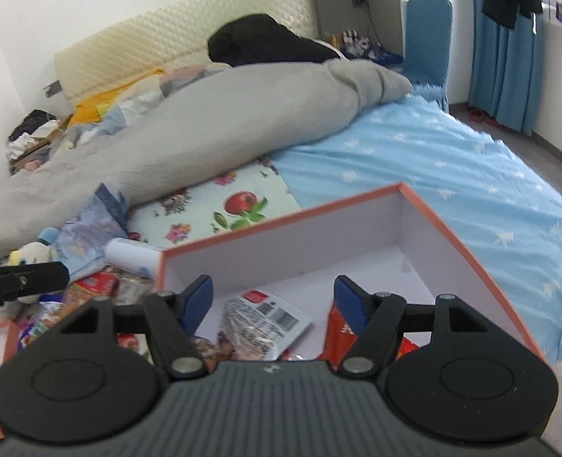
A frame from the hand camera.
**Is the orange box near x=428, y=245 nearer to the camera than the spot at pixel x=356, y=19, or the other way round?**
The orange box near x=428, y=245

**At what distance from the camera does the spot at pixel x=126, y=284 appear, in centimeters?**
~44.0cm

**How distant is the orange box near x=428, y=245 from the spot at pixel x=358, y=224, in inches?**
~4.0in

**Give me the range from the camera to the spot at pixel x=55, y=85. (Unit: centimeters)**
~144.9cm

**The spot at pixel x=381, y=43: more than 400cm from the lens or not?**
No

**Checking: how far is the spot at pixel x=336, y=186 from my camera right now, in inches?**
~22.1in

